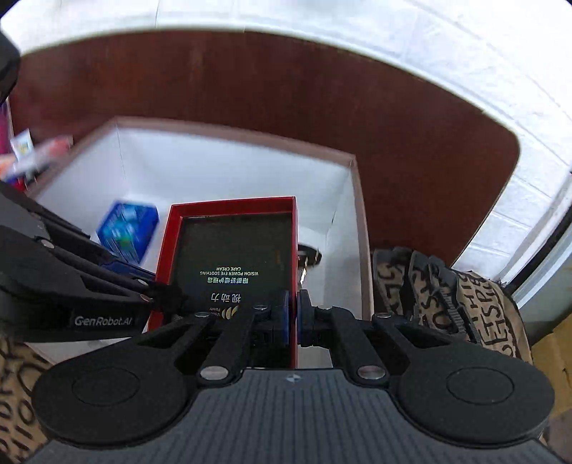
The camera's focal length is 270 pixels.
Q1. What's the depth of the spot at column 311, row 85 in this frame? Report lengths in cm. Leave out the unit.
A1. 24.5

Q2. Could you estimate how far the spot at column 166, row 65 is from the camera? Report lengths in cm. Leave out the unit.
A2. 23.4

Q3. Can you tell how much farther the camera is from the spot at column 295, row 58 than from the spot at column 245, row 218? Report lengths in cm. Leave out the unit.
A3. 4.3

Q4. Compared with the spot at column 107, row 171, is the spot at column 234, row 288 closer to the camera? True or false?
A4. True.

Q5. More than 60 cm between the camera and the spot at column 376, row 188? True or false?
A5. False.

